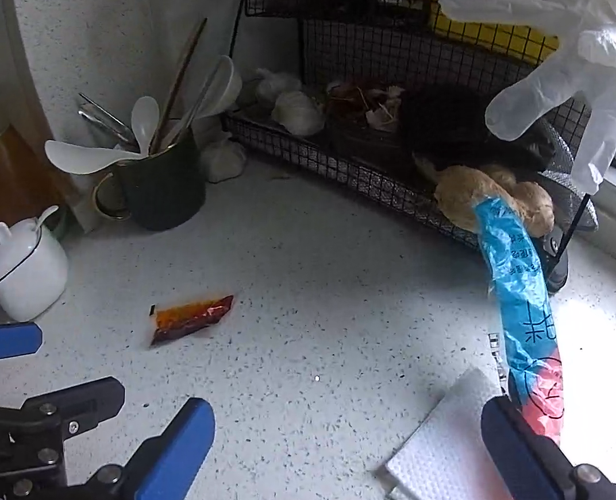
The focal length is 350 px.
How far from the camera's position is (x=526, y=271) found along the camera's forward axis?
18.0 centimetres

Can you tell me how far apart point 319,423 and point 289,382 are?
0.112 ft

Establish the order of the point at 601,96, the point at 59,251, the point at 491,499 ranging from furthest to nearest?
the point at 59,251
the point at 491,499
the point at 601,96

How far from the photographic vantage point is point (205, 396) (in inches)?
8.33

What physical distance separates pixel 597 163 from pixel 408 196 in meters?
0.168

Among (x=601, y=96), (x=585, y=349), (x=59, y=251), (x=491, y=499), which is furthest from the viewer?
(x=59, y=251)

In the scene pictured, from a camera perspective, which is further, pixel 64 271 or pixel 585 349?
pixel 64 271

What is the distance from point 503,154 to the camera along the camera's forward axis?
22.9 centimetres

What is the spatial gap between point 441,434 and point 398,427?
0.091 ft

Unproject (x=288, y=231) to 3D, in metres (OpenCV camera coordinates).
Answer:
(-0.018, -0.017, 0.320)

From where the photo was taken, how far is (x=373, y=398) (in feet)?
0.672

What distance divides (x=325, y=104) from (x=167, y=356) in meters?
0.273

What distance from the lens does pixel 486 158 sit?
9.21 inches

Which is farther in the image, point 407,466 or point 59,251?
point 59,251

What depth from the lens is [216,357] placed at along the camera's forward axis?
0.232 meters

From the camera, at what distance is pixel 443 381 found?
209 mm

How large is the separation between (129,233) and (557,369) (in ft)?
1.283

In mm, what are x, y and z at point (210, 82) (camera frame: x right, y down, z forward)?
(-93, -157, 291)

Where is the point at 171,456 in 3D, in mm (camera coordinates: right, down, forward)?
(-37, 51, 74)

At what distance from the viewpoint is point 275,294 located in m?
0.269

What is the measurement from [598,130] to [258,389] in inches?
10.09

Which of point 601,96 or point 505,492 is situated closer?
point 601,96

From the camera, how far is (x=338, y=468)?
174 millimetres
